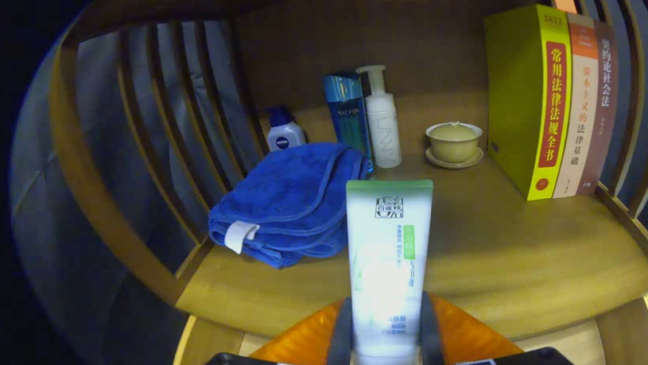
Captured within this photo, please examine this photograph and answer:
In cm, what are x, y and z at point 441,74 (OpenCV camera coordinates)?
(16.6, -19.2, 33.2)

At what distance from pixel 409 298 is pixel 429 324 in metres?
0.018

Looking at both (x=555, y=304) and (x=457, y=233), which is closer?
(x=555, y=304)

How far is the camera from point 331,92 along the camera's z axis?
0.335 m

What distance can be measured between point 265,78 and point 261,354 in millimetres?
432

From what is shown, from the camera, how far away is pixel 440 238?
238 millimetres

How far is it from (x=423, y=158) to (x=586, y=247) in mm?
290

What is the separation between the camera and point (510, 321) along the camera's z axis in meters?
0.132

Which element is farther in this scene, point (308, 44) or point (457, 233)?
point (308, 44)

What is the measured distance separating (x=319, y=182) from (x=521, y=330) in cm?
24.4

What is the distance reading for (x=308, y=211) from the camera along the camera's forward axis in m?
0.253

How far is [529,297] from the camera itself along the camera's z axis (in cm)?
14.2

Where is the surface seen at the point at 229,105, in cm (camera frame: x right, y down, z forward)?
(-15.5, -13.8, 37.9)

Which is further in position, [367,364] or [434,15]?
[434,15]

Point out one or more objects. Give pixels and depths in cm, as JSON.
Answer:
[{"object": "table", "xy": [506, 250], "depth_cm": 19.3}, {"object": "tube", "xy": [387, 273], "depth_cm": 10.8}, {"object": "towel", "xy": [288, 202], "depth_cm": 26.3}]

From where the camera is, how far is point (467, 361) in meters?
0.058

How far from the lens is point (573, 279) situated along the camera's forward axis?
5.18 inches

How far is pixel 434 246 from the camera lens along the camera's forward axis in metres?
0.231
